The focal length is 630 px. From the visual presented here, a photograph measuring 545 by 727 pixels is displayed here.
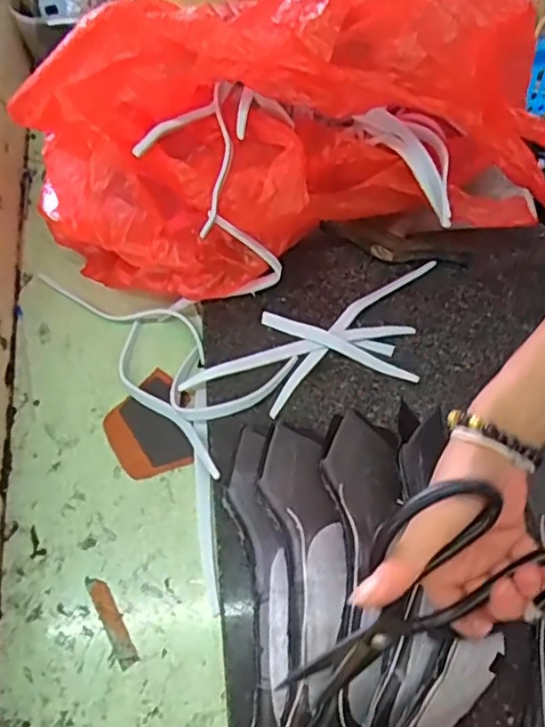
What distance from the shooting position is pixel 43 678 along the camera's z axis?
1.564 ft

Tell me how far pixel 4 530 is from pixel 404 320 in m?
0.38

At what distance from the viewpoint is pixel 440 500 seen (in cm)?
32.4

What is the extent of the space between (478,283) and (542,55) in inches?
21.67

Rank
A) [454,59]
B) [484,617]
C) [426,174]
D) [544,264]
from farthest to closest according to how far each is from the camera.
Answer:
[544,264] → [426,174] → [454,59] → [484,617]

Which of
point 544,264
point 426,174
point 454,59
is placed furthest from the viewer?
point 544,264

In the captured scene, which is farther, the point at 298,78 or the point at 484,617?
the point at 298,78

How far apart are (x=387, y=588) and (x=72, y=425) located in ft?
1.14

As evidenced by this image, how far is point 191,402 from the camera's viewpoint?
56.2 cm

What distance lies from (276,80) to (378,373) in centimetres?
24.1

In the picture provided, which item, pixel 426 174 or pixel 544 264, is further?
pixel 544 264

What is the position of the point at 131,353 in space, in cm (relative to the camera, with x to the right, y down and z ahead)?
(-13.1, -0.8, 60.1)

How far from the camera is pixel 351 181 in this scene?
0.56 m

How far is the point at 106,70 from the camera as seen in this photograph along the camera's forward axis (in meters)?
0.50

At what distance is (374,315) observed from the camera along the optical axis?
0.57 meters

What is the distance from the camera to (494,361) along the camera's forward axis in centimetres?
54.0

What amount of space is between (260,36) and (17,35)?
396 mm

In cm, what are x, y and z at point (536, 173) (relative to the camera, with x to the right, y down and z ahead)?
(22.6, -16.1, 53.6)

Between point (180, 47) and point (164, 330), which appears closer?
point (180, 47)

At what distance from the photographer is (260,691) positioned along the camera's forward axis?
16.16 inches

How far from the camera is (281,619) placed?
0.43m

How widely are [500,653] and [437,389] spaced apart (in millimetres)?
216

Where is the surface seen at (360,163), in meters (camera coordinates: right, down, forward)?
(0.075, -0.168, 0.542)
